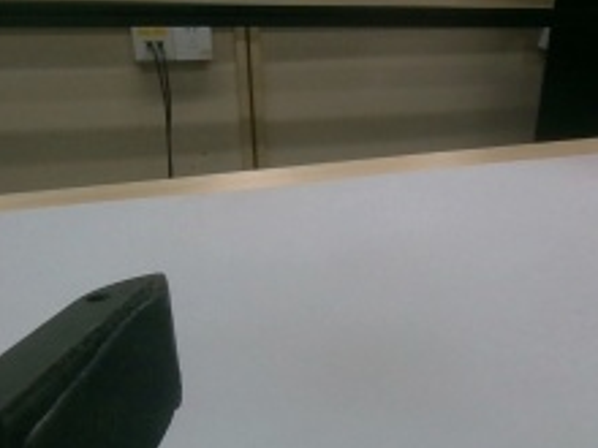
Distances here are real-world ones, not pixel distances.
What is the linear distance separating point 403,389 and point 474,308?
7.9cm

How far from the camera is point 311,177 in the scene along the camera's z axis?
54.3cm

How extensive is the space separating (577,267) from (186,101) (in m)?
1.30

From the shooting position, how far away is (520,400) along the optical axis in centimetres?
23.5

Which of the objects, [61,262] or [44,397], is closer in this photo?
[44,397]

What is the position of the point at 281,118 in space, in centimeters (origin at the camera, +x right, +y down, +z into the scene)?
(-3.9, -28.0, 161.9)

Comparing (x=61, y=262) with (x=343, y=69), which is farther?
(x=343, y=69)

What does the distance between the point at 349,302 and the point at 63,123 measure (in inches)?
50.68

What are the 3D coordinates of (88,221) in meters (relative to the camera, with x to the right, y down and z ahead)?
(-0.136, -0.001, 0.418)

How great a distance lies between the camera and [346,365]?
26.4 cm

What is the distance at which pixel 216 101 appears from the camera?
1543 mm

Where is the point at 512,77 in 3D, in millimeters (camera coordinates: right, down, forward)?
(676, -467, 1815)

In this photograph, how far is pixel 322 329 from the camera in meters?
0.29

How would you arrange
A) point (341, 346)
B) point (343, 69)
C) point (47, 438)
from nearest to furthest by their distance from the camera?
1. point (47, 438)
2. point (341, 346)
3. point (343, 69)

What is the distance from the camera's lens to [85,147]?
1482mm

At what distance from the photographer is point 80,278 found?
0.35 m

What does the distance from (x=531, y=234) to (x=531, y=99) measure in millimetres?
1671

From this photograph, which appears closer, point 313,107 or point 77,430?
point 77,430

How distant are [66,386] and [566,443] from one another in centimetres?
20.3

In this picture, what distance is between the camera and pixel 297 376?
0.852ft

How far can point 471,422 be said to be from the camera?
0.23 meters

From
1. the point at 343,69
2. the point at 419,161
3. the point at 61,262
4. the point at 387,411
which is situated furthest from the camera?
the point at 343,69

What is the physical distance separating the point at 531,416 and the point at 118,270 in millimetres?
239
